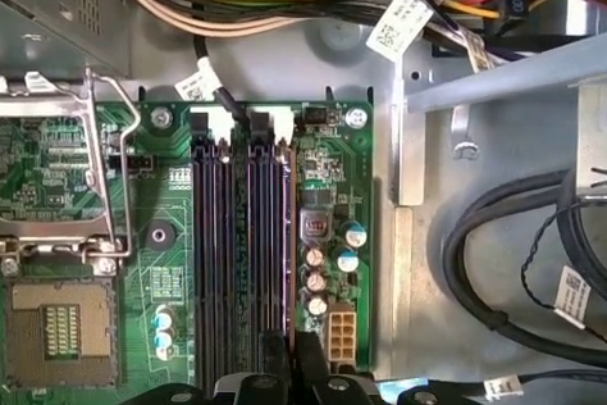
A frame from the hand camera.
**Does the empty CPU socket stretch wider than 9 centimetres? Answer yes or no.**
no

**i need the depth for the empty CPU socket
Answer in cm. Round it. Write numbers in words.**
nineteen centimetres

